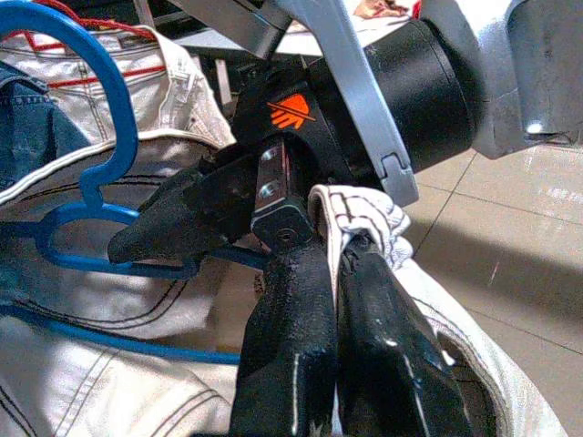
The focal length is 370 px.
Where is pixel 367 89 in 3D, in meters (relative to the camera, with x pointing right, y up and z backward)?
(0.020, 0.036, -0.102)

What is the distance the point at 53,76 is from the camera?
19.95 inches

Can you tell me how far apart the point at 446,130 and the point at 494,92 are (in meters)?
0.02

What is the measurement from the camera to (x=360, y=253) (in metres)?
0.08

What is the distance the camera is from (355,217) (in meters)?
0.09

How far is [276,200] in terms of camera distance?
87mm

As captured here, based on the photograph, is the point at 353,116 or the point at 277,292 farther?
the point at 353,116

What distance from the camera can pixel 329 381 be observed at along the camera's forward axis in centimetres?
6.2

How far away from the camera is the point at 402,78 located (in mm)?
115

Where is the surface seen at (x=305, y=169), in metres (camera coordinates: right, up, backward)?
(0.004, 0.016, -0.119)

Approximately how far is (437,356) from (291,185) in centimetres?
5.2

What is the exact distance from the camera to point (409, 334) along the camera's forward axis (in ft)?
0.20

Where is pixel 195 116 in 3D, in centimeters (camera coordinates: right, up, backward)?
(-14.3, 15.0, -53.4)

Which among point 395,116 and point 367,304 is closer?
point 367,304

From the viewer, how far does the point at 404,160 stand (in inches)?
4.51

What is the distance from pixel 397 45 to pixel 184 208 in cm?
9.4

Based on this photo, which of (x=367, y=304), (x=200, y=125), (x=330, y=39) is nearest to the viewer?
(x=367, y=304)

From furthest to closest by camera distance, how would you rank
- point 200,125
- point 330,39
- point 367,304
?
1. point 200,125
2. point 330,39
3. point 367,304

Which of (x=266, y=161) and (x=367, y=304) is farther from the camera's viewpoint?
(x=266, y=161)

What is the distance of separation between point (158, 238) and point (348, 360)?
106 millimetres

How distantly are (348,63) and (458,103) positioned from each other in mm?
40

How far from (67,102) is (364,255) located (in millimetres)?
583

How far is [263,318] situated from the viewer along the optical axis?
0.218ft
